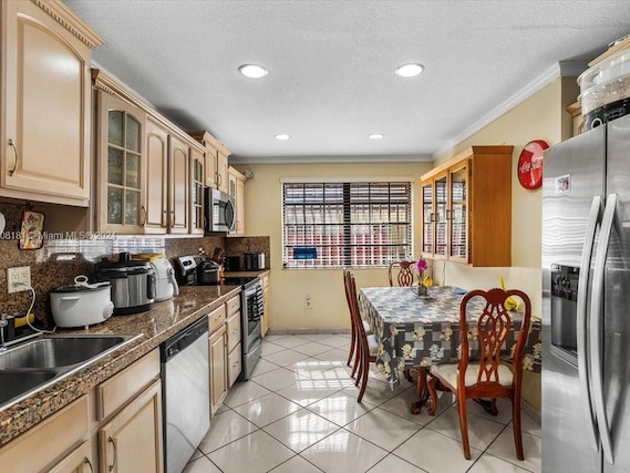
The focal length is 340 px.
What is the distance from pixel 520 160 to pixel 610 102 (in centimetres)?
151

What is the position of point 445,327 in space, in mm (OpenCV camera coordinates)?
(877, 607, 2234)

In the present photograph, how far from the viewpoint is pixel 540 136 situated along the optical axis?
7.85ft

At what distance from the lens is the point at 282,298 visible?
4.78 meters

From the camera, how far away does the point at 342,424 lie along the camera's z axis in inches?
96.1

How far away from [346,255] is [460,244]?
2.00 metres

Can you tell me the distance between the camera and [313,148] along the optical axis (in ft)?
14.1

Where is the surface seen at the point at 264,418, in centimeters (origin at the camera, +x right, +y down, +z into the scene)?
(-38, 136, 257)

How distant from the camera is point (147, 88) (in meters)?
2.52

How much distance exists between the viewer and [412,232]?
481cm

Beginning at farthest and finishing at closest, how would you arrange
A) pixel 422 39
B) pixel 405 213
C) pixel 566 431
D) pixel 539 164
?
pixel 405 213
pixel 539 164
pixel 422 39
pixel 566 431

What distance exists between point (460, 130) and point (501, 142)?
0.69 m

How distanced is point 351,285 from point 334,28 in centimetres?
190

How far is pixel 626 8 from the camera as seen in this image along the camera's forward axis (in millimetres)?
1566

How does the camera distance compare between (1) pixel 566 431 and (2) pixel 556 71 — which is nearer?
(1) pixel 566 431

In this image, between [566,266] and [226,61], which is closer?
[566,266]

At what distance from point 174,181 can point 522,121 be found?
274 cm

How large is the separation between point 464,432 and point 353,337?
1472 mm

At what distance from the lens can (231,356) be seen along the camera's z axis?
9.48ft

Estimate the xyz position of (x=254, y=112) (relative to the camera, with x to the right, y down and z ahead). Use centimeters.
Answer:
(-53, -109, 301)

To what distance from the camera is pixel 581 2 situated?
1536 mm

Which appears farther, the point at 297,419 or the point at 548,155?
the point at 297,419

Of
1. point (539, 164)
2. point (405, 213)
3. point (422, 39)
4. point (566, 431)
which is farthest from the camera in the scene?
point (405, 213)
